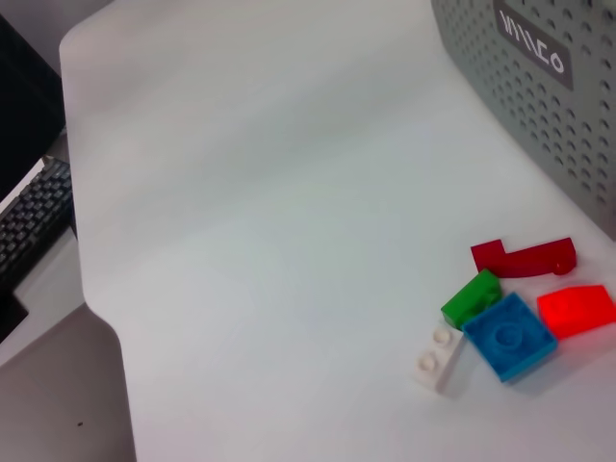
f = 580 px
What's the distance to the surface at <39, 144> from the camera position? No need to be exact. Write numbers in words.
Seventy-seven centimetres.
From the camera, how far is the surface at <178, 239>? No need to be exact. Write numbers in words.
Forty-two centimetres.
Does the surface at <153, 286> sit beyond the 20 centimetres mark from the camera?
Yes.
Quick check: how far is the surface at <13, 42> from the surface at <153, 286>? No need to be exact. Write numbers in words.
Forty-eight centimetres.
